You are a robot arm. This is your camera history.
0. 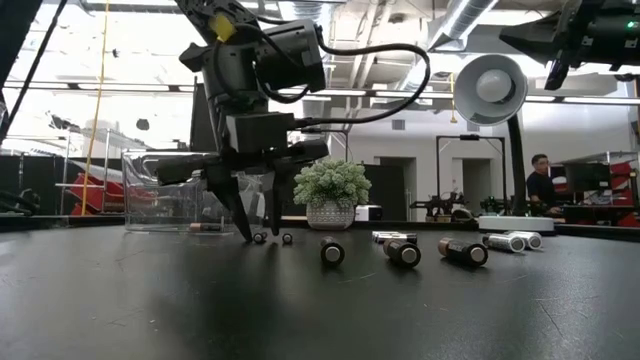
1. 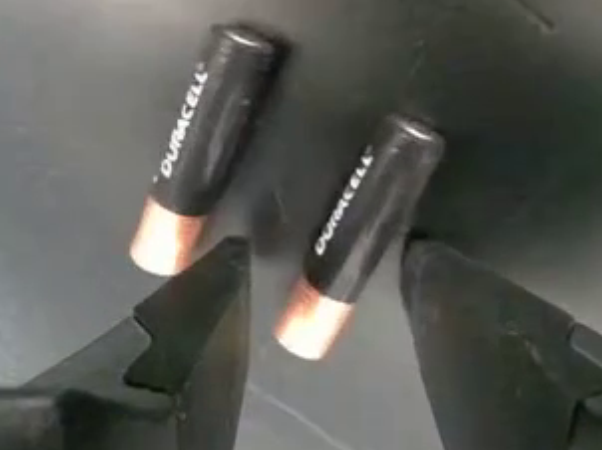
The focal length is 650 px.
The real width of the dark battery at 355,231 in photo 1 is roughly 0.4 inches.
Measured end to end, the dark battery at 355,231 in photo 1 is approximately 1.8 inches.
